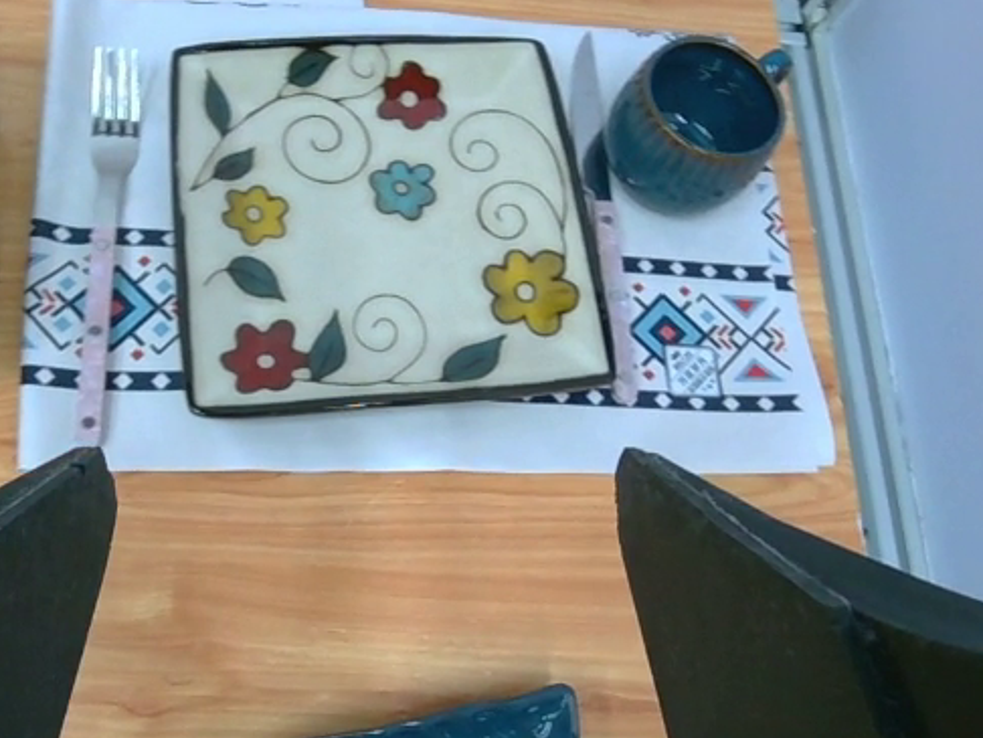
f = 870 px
Camera view: the fork at (116,98) left or right of the gripper? Reply in plain English. -> Horizontally, the fork at (116,98) is offset from the gripper to the left.
how far do I still have to push forward to be even with the fork at (116,98)
Reply in plain English. -> Along the gripper's pointing direction, the fork at (116,98) lies ahead of the fingertips by 332 mm.
